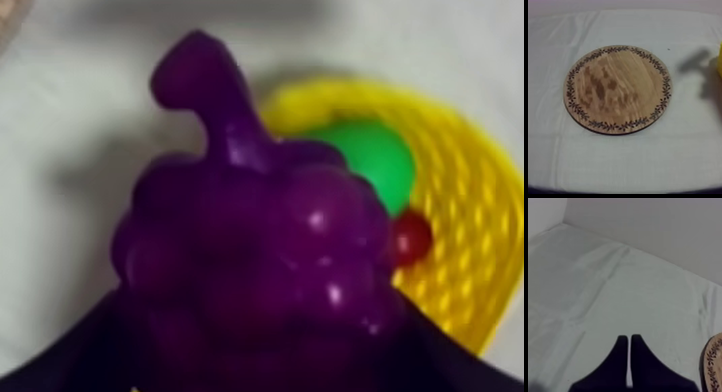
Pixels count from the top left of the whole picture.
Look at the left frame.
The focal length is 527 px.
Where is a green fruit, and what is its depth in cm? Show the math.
Position in the image: (378, 157)
Endpoints: (339, 123), (412, 190)
Apparent size = sqrt((412 - 339)**2 + (190 - 123)**2) = 99 px
True size ~ 5.6 cm
Distance from the camera = focal length * true size / apparent size = 527 * 5.6 / 99 = 29.8 cm
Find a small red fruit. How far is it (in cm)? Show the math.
Position in the image: (411, 238)
Endpoints: (411, 209), (413, 263)
Apparent size = sqrt((413 - 411)**2 + (263 - 209)**2) = 54 px
True size ~ 3.4 cm
Distance from the camera = focal length * true size / apparent size = 527 * 3.4 / 54 = 33.2 cm
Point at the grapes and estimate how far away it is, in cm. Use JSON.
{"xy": [257, 253], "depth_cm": 10.0}
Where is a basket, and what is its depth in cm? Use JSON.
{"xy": [485, 226], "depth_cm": 29.9}
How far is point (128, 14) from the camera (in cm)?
29.1
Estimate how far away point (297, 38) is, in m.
0.315
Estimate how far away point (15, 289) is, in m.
0.302
